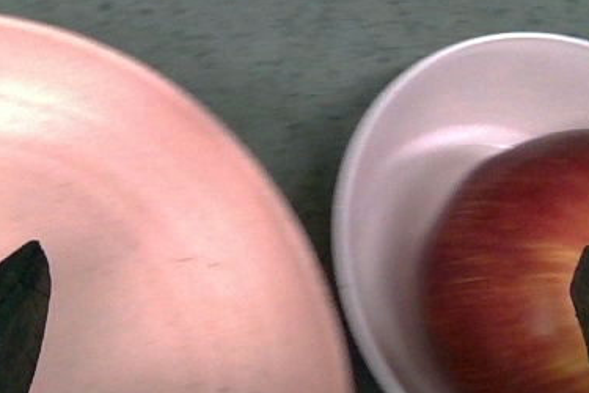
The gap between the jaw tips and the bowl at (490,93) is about 4.7 in.
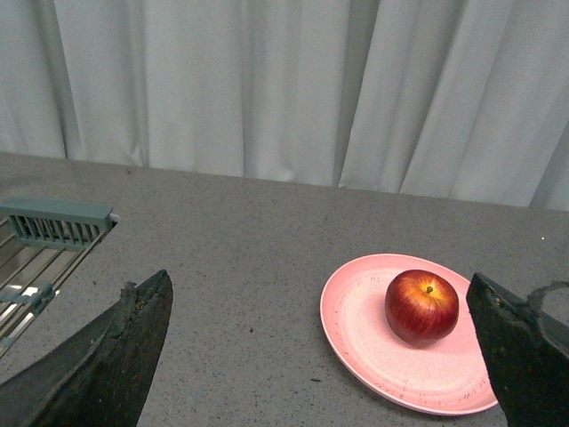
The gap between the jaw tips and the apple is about 12.6 in.
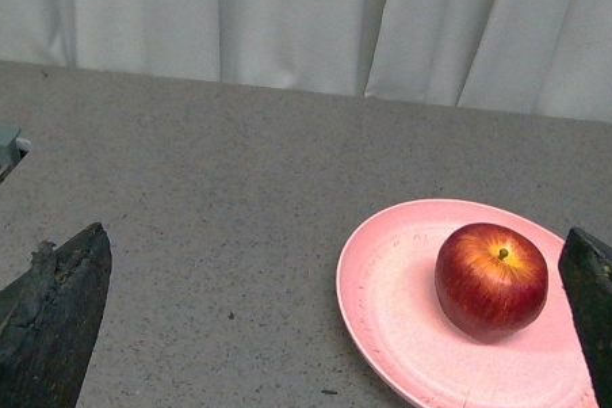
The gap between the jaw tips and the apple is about 12.6 in.
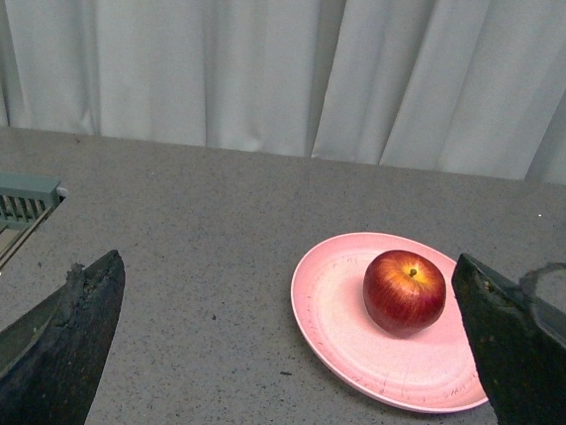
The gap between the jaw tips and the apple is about 12.6 in.
